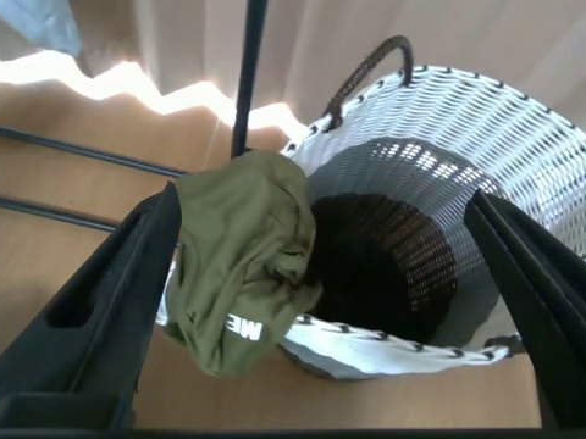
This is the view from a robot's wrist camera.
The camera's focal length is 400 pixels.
Operator: Camera distance of point column 134, row 46? In inches, please. Format: JSON
Robot: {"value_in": 35.5}
Operator: What is the depth value of point column 158, row 355? In inches, please. Format: JSON
Robot: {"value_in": 27.9}
Operator: What's the distance from my viewpoint to point column 517, row 274? In inches, please. Format: JSON
Robot: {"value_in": 4.6}
Operator: Is the camera closer to point column 354, row 57 than to point column 125, row 276? Format: JSON
Robot: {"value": false}
Operator: Measure point column 14, row 182 to point column 354, row 57, straight line. In inches, please. Format: JSON
Robot: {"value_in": 30.0}
Operator: distance camera point column 14, row 182
In inches, please. Format: JSON
Robot: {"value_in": 31.8}
Operator: Estimate the true distance between point column 125, row 276 and point column 517, row 274. In inches, please. Format: JSON
Robot: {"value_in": 4.4}
